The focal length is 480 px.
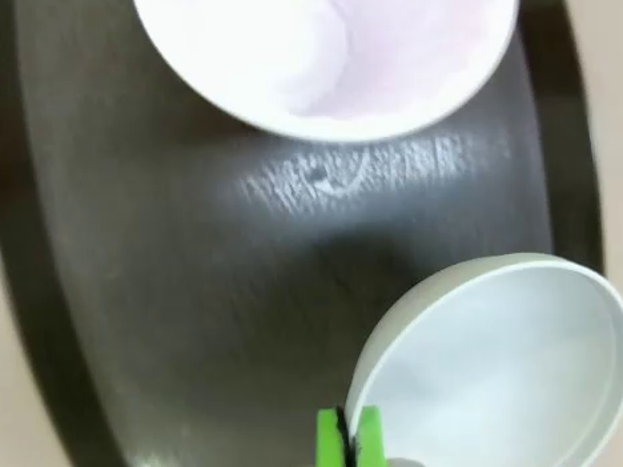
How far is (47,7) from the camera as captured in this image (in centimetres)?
18.3

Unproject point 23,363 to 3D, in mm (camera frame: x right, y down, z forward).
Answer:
(-141, 62, 200)

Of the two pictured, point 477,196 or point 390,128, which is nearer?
point 390,128

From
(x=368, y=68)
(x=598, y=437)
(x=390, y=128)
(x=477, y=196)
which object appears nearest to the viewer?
(x=390, y=128)

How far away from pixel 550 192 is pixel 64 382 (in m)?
0.267

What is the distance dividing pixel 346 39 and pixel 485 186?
0.100 metres

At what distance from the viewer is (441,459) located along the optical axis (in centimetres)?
15.2

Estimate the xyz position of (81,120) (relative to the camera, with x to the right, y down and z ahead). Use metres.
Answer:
(-0.102, -0.050, 0.194)

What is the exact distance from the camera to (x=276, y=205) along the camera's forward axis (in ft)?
0.703

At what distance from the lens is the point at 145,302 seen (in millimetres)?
208

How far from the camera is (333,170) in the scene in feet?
0.713

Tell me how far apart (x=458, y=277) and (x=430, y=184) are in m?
0.105

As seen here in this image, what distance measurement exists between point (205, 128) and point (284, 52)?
4.8cm

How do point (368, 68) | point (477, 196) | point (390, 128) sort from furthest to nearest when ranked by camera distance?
point (477, 196) > point (368, 68) > point (390, 128)

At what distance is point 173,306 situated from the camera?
211mm

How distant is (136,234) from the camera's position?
0.670 feet

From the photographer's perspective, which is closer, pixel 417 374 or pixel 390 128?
pixel 390 128

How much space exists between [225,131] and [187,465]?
0.541ft

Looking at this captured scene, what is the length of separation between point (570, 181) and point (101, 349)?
0.249 m

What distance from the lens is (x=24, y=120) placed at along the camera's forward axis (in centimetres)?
18.8

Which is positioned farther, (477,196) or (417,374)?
(477,196)

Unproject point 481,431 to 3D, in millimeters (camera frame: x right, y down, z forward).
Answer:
(60, 70, 154)

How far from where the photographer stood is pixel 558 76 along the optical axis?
219 millimetres
